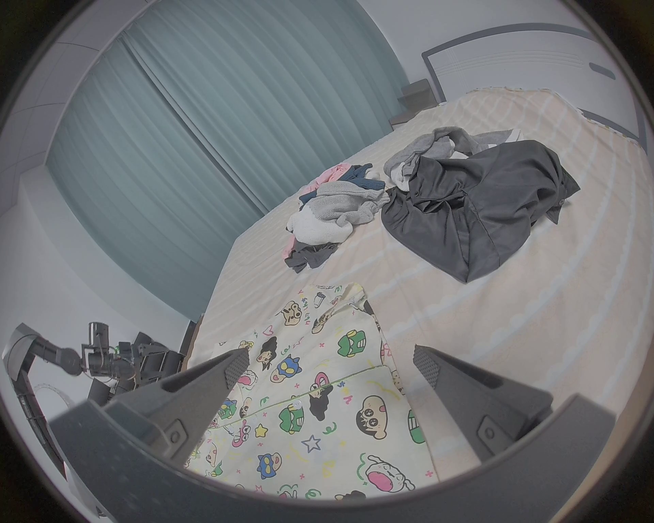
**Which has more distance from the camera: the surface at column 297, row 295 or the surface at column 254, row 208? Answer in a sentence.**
Of the surface at column 254, row 208 and the surface at column 297, row 295, the camera is farther from the surface at column 254, row 208.

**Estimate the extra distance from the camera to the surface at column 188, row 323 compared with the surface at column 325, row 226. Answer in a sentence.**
Relative to the camera, the surface at column 188, row 323 is deeper than the surface at column 325, row 226 by 1340 mm.

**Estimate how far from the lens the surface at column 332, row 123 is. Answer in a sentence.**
Relative to the camera, the surface at column 332, row 123 sits at a depth of 1167 mm.

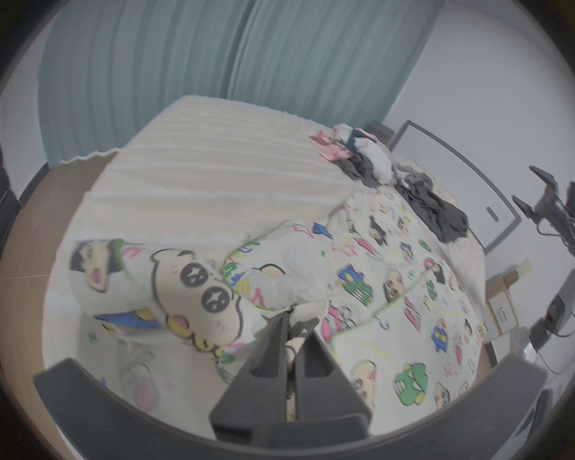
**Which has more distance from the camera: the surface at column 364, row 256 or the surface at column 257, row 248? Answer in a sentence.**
Of the surface at column 257, row 248 and the surface at column 364, row 256, the camera is farther from the surface at column 364, row 256.

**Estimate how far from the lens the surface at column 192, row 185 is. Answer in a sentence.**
Relative to the camera, the surface at column 192, row 185 sits at a depth of 205 mm.

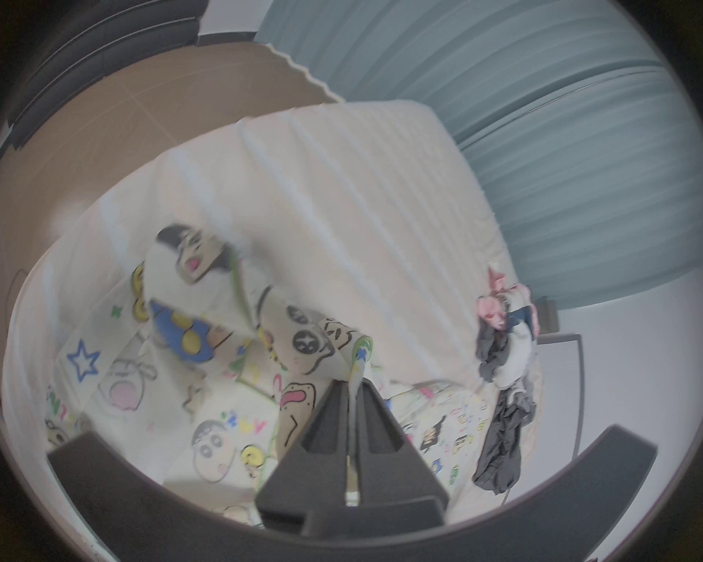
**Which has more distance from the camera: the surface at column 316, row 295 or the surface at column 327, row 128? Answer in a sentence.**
Of the surface at column 327, row 128 and the surface at column 316, row 295, the camera is farther from the surface at column 327, row 128.

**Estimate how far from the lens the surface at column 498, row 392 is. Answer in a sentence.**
Relative to the camera, the surface at column 498, row 392 sits at a depth of 438 mm.

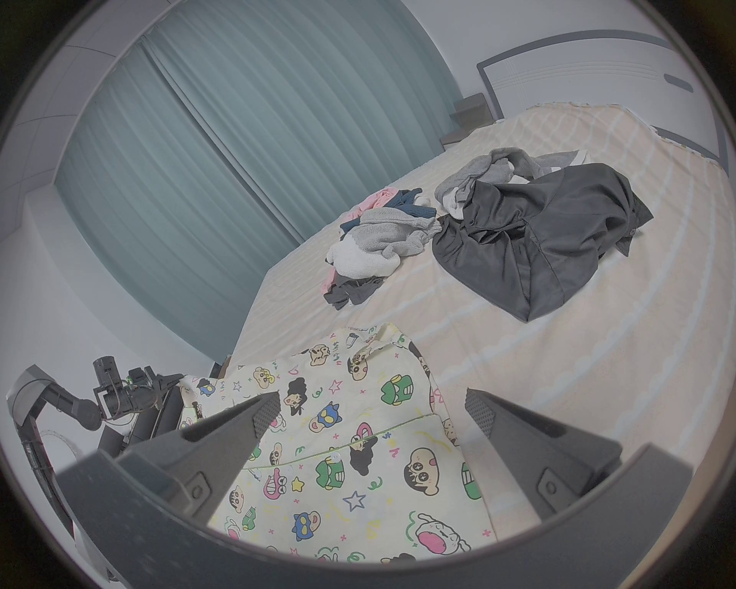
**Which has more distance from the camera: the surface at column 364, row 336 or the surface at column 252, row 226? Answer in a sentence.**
Of the surface at column 252, row 226 and the surface at column 364, row 336, the camera is farther from the surface at column 252, row 226.

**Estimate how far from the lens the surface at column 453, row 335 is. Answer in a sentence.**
Relative to the camera, the surface at column 453, row 335 sits at a depth of 260 mm.

